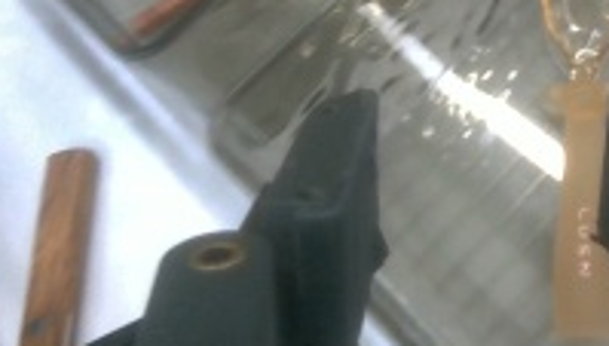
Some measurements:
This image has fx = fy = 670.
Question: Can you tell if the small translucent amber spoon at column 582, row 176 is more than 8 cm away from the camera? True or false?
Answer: True.

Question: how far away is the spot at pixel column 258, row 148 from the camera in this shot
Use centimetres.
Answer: 16.5 cm.

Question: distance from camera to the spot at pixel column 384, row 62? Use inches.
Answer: 7.8 in.

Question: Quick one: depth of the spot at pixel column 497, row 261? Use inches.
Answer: 7.9 in.

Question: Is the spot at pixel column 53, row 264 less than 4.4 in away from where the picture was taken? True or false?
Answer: False.

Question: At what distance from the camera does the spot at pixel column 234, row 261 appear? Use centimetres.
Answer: 7.2 cm.

